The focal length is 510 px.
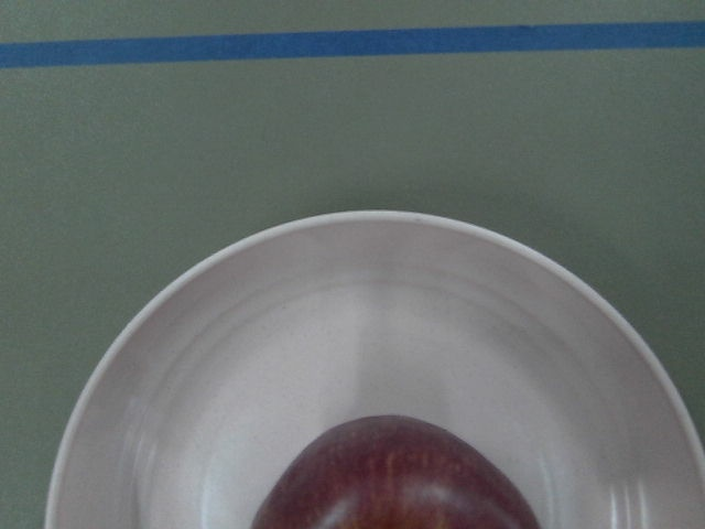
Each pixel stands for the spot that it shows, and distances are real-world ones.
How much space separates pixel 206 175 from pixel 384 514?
0.133 metres

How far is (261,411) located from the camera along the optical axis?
178 mm

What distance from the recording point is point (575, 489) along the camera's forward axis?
0.168 m

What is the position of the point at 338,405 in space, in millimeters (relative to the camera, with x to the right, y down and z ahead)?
(-5, 48, 177)

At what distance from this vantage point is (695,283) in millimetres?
178

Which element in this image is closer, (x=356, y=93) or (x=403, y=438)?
(x=403, y=438)

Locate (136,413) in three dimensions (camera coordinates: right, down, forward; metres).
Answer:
(-0.073, 0.049, 0.172)

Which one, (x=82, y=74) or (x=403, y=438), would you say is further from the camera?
(x=82, y=74)

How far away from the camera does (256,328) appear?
6.99 inches

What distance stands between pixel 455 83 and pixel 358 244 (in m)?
0.074

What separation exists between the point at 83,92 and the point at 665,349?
233 millimetres

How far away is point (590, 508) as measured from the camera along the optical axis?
0.167m

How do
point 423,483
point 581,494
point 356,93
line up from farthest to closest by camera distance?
point 356,93 → point 581,494 → point 423,483

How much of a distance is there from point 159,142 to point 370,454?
138 millimetres

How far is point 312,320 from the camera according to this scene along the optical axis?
17.8 centimetres

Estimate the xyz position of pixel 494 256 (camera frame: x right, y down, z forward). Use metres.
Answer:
(0.044, -0.003, 0.161)

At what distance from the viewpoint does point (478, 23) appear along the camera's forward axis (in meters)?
0.190

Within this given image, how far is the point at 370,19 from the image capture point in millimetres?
192

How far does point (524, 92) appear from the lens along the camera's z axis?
187 mm

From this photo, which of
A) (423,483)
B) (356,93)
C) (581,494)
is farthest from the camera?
(356,93)

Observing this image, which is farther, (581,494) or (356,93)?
(356,93)

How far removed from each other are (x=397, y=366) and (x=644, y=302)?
0.293 feet

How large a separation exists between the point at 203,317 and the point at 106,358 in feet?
0.103
